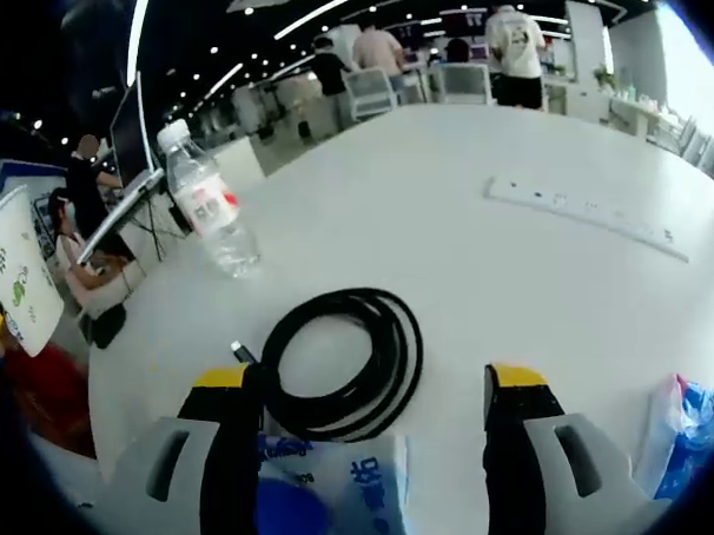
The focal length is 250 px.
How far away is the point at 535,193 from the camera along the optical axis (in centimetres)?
22.2

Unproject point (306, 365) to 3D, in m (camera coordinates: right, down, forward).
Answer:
(-0.034, 0.067, 0.158)

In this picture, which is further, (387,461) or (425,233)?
(425,233)

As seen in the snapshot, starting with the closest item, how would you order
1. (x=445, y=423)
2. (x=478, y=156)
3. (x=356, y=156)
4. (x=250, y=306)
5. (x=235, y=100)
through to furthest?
(x=445, y=423)
(x=250, y=306)
(x=478, y=156)
(x=356, y=156)
(x=235, y=100)

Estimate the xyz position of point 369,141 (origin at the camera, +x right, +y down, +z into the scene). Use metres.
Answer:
(0.025, -0.273, 0.496)

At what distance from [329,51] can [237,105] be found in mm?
2610

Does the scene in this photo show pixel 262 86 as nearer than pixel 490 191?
No

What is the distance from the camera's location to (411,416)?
0.384 ft

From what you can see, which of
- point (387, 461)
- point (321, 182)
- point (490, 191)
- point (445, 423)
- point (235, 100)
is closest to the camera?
point (387, 461)

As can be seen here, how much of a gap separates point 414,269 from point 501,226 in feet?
0.314

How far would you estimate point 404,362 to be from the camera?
5.38 inches

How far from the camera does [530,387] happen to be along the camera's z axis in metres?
0.070

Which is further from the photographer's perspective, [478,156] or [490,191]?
[478,156]

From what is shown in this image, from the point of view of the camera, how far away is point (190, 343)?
7.88 inches

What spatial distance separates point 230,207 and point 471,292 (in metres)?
0.224

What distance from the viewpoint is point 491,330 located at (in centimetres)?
13.9

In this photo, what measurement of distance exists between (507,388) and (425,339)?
7.7 centimetres

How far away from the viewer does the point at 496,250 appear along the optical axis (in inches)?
7.26

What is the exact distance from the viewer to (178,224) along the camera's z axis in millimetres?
1340

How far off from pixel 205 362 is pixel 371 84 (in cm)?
259.2

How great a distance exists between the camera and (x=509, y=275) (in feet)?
0.536

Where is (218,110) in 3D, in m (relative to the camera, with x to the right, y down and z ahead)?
(-2.860, -3.143, 3.754)

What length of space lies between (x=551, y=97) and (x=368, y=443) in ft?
10.230
